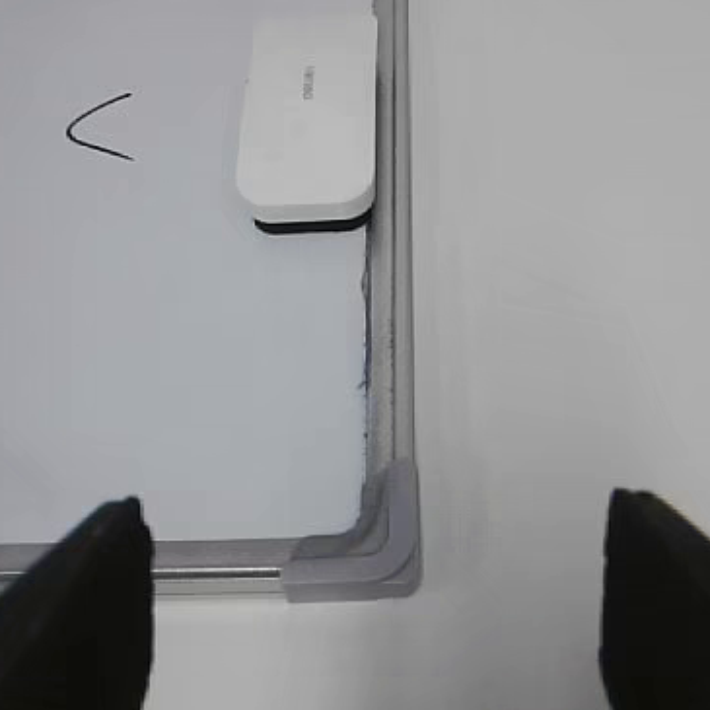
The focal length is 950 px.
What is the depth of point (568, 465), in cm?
32.9
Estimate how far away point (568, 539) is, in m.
0.313
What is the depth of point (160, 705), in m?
0.289
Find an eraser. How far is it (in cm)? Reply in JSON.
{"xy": [308, 123], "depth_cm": 42.1}
